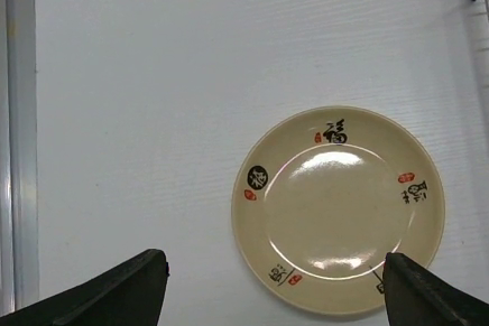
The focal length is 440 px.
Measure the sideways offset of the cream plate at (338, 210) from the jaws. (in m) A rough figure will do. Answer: 0.04 m to the right
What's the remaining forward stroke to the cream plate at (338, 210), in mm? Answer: 128 mm
